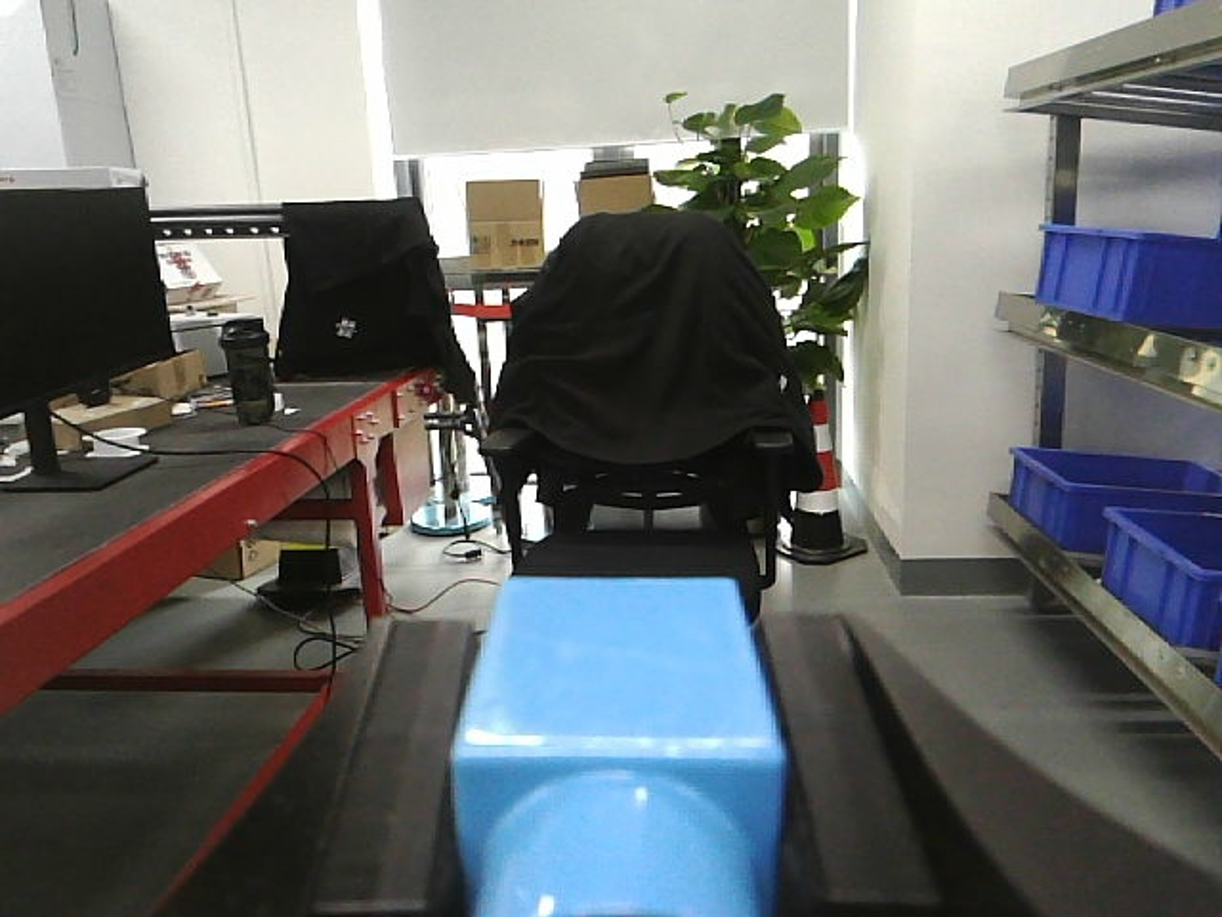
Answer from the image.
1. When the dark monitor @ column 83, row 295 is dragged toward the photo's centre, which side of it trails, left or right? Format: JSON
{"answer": "left"}
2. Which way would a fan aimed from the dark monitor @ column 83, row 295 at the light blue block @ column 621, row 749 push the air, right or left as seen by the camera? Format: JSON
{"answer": "right"}
